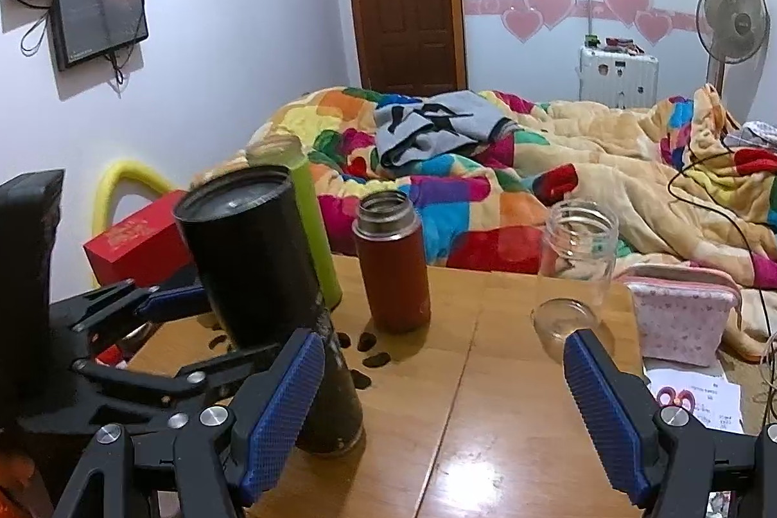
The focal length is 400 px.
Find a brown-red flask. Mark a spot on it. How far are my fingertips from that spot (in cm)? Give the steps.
Where the fingertips would meet: at (442, 344), depth ~ 12.9 cm
Brown-red flask: at (393, 269), depth ~ 33.5 cm
Forward = object depth - fingertip depth = 33.5 - 12.9 = 20.6 cm
Right of the fingertips ~ -4.0 cm
Down from the fingertips ~ -0.8 cm
Distance = sqrt(forward**2 + right**2 + down**2) = sqrt(20.6**2 + (-4.0)**2 + (-0.8)**2) = 21.0 cm
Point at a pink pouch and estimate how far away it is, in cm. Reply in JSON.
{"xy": [684, 317], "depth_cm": 46.5}
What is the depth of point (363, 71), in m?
2.868
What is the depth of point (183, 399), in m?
0.119
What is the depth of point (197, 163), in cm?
153.1
